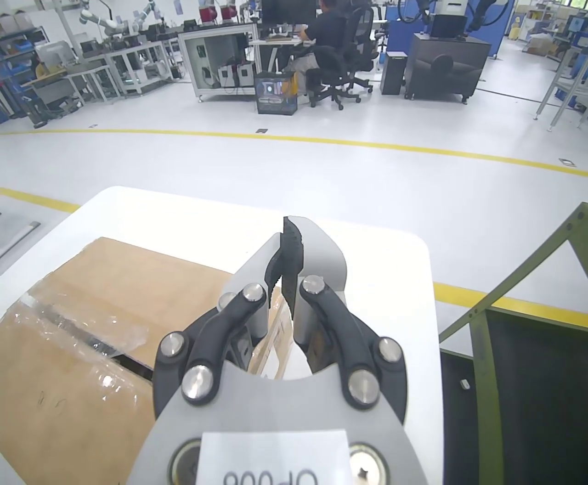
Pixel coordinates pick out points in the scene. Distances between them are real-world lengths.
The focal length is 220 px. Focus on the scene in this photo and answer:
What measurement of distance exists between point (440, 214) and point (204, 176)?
1.821 metres

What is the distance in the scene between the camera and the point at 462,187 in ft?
4.967

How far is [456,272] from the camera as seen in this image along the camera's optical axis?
1079mm

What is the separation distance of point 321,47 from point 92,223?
292.1 cm

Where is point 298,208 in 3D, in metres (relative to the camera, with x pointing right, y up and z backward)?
(0.103, 0.196, -1.515)

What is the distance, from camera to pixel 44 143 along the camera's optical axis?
2.919 meters

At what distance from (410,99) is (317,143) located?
1.771m

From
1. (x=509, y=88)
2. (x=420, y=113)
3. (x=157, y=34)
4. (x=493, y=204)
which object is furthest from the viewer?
(x=157, y=34)

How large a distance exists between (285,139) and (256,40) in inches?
62.50

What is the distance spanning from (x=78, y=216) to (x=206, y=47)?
3556mm

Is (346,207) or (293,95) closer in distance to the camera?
(346,207)

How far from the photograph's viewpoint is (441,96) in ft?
8.954

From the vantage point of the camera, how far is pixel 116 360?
210 mm

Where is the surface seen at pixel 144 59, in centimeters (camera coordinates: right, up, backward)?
(-272.6, 353.7, -411.9)

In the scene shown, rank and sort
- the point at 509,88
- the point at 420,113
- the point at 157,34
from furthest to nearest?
the point at 157,34, the point at 509,88, the point at 420,113

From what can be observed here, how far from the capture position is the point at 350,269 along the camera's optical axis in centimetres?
44.3

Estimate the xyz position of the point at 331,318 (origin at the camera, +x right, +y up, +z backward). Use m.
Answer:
(0.016, -0.027, -0.074)

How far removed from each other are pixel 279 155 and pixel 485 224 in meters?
1.648

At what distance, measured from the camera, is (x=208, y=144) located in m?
2.319

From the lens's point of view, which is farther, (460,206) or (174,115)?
(174,115)

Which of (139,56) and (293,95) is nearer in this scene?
(293,95)

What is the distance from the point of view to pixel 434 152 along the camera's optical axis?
72.87 inches

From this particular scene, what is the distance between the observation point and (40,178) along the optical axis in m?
2.217
